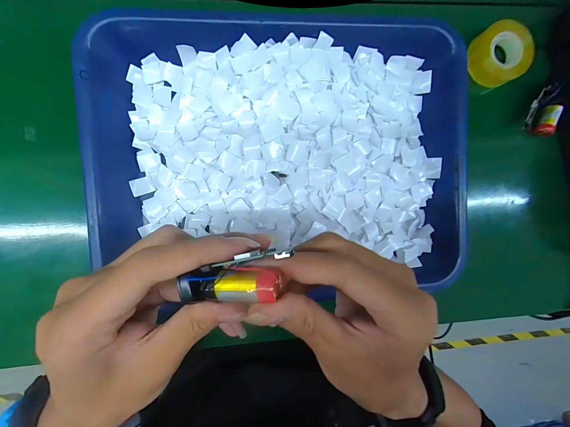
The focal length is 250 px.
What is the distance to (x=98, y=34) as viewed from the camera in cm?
19.8

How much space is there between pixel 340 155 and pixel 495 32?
0.202m

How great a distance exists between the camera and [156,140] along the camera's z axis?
23.1 cm

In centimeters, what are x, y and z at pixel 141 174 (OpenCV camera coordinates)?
(-13.6, -3.7, 23.2)

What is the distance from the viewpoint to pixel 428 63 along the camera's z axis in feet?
0.784

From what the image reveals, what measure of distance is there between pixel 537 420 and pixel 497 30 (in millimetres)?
1936

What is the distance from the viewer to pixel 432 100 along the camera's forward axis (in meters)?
0.243

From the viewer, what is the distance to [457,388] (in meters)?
0.268

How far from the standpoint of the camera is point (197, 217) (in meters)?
0.238

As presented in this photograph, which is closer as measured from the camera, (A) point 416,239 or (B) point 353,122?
(B) point 353,122

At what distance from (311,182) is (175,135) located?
0.135 meters

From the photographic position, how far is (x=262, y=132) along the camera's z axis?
0.220m

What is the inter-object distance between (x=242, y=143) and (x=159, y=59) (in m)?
0.107

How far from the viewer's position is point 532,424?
1269 mm

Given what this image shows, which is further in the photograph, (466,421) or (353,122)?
(466,421)

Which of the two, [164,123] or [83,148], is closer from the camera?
[83,148]

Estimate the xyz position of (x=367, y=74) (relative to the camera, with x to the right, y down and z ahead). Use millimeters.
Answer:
(78, -133, 234)

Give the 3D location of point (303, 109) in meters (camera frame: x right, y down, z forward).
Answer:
(0.017, -0.092, 0.217)

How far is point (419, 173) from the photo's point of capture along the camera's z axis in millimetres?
248

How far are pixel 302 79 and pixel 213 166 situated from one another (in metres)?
0.112

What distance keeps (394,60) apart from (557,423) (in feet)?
6.432
